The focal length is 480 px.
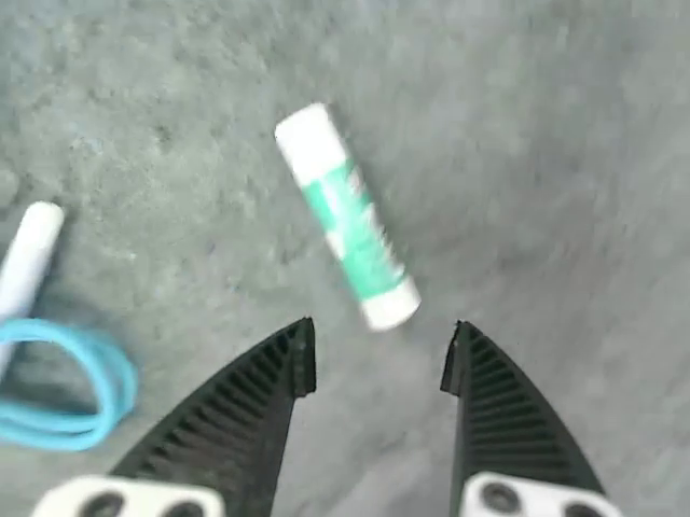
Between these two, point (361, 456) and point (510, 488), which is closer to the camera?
point (510, 488)

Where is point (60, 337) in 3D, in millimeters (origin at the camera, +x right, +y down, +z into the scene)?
(-103, 28, 171)

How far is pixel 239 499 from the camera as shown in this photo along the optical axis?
0.250 feet

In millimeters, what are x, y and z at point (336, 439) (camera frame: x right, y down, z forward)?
(-8, 74, 198)

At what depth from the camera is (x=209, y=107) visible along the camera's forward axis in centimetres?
18.1

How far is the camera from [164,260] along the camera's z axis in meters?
0.184

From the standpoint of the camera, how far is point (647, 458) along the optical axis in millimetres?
220

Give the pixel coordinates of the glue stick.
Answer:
(347, 215)

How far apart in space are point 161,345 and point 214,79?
0.335 ft

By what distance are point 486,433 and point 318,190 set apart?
110 mm

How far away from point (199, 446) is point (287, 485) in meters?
0.126

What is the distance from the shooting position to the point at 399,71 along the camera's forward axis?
7.40 inches

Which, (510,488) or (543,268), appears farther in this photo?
(543,268)

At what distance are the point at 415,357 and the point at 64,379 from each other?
0.135 metres

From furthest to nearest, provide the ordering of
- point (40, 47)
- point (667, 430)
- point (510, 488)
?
point (667, 430)
point (40, 47)
point (510, 488)

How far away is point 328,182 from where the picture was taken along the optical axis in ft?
0.574

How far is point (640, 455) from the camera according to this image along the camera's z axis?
21.9 centimetres

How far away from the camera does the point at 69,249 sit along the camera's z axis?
179 millimetres
